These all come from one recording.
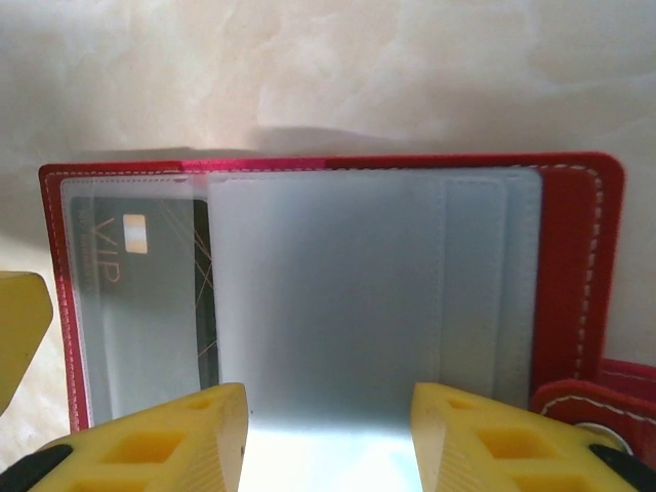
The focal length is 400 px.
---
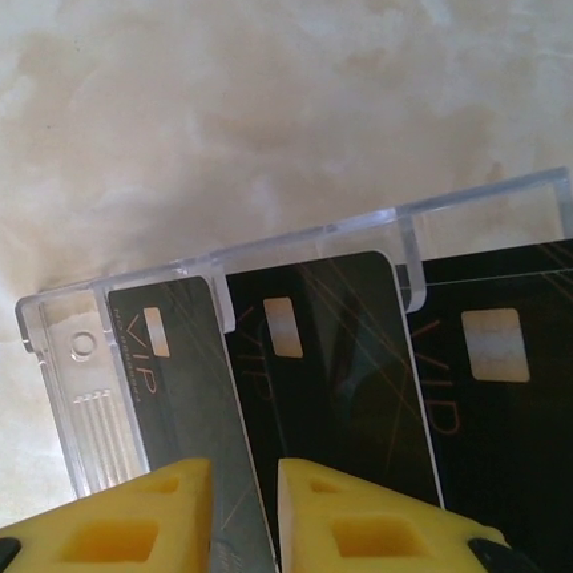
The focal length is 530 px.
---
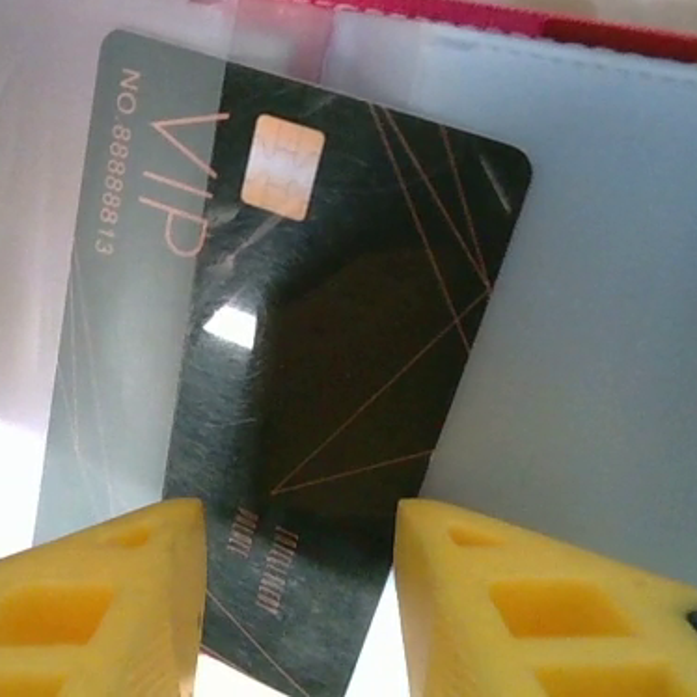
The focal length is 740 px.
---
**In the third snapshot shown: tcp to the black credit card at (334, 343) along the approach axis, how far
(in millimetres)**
11 mm.

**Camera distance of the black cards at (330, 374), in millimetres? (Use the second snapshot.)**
89 mm.

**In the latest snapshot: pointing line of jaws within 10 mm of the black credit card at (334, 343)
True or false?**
False.

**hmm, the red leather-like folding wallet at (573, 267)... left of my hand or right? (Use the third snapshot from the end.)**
Right.

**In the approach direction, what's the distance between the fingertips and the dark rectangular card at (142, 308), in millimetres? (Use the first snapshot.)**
33 mm.

